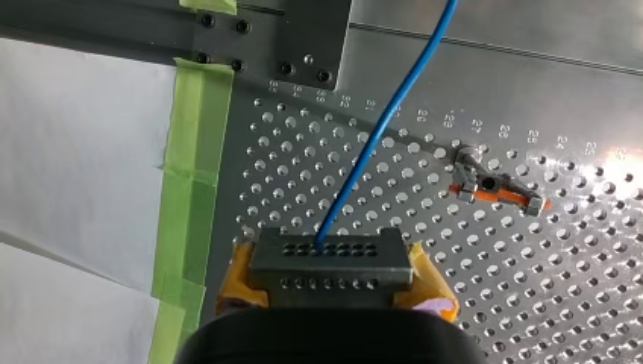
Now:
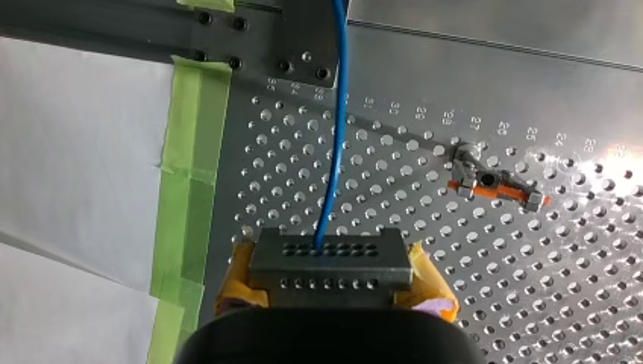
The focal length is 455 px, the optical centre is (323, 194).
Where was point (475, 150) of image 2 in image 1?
[476, 153]
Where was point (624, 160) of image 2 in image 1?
[624, 163]
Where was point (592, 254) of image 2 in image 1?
[592, 256]
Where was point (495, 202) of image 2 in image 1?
[495, 205]
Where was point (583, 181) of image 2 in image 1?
[583, 184]
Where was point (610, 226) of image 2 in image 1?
[610, 229]
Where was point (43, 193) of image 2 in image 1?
[45, 194]
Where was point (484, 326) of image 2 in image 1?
[484, 329]
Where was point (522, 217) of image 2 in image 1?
[523, 220]
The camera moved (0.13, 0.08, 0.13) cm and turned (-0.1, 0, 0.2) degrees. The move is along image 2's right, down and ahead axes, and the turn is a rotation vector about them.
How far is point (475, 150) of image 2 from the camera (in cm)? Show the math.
In image 1: (476, 153)
Lens distortion: small
Without the rotation = (476, 153) rotated by (0.1, 0, -0.2) degrees = (476, 152)
Shift in y = 152 - 150 = 2 px, too small to triangulate
Depth by eye ~ 34.1 cm
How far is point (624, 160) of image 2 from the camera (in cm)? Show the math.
In image 1: (624, 163)
Lens distortion: small
Without the rotation = (624, 163) rotated by (0.1, 0, -0.2) degrees = (624, 161)
Shift in y = 161 - 160 = 1 px, too small to triangulate
Depth by eye ~ 32.2 cm
